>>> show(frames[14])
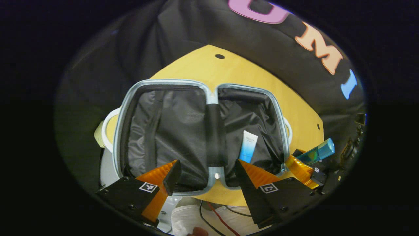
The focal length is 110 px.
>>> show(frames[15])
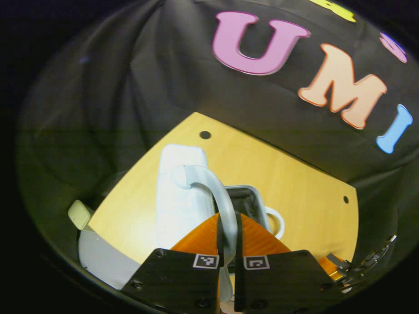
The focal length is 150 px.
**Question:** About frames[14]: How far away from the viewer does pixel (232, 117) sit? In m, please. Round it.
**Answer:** 0.31 m

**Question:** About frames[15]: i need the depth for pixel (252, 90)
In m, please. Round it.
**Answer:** 0.46 m

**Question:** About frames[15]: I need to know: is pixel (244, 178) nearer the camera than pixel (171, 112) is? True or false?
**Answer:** true

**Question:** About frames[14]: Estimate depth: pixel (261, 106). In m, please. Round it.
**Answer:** 0.34 m

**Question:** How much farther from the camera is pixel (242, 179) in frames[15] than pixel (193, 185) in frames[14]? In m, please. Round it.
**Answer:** 0.33 m

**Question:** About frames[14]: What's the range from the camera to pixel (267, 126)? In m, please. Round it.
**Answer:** 0.31 m

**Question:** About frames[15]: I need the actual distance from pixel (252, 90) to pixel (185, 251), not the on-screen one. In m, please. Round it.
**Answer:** 0.54 m

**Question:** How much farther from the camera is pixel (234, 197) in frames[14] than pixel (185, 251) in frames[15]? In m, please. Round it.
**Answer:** 0.13 m

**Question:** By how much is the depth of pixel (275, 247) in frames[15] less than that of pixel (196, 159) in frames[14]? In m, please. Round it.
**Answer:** 0.13 m

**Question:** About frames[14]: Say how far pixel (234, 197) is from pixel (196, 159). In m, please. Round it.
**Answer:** 0.18 m

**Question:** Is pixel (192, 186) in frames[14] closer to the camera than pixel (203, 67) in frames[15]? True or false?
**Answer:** true

